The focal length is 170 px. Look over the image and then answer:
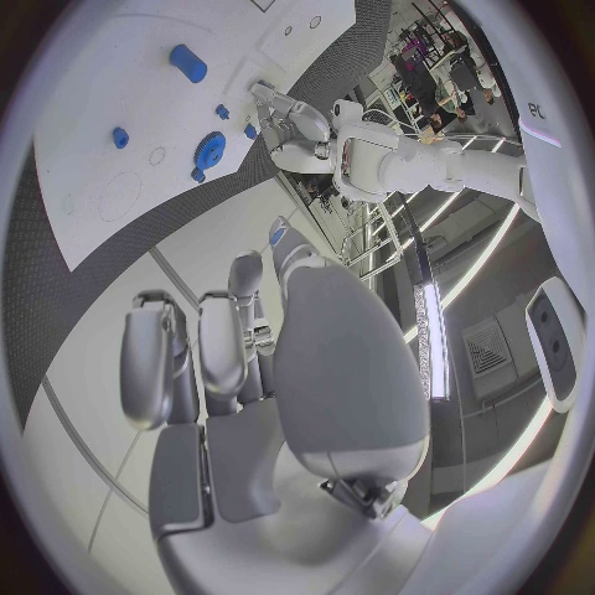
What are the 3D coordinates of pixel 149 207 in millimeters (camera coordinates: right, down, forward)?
(-234, -120, 200)

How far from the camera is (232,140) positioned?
0.26m

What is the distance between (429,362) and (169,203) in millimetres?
815

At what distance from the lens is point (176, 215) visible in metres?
0.30

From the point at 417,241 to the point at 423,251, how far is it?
0.04 m

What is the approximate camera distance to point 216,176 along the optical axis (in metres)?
0.33

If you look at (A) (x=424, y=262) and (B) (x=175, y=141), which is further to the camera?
(A) (x=424, y=262)

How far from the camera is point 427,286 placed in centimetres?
53.2

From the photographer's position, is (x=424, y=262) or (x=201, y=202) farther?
(x=424, y=262)

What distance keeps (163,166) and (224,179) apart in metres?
0.23

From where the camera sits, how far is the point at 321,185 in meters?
1.87

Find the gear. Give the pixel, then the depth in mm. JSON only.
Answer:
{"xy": [211, 149], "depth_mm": 214}

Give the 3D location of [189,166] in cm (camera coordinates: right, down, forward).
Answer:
(-17.4, -18.0, 21.9)

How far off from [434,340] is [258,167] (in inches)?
30.95

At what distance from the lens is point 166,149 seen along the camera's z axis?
0.15 metres

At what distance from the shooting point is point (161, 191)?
0.667 feet

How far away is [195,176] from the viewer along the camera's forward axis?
24.2 centimetres

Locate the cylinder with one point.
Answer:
(189, 63)
